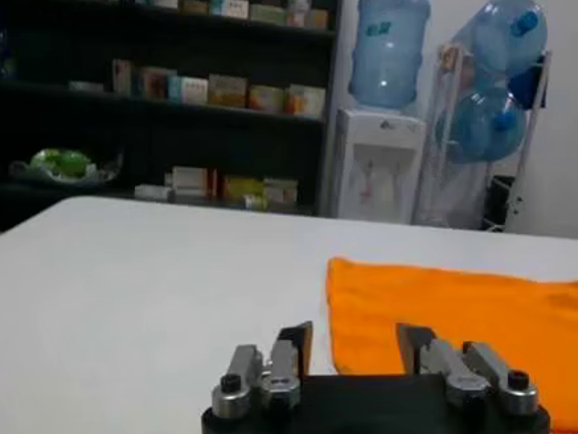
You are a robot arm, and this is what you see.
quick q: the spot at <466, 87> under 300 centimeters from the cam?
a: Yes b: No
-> a: Yes
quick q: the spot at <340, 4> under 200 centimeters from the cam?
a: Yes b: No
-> a: Yes
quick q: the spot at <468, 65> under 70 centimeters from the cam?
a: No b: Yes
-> a: No
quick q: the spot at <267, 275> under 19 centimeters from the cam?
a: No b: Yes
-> a: No
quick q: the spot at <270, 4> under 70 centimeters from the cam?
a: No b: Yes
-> a: No
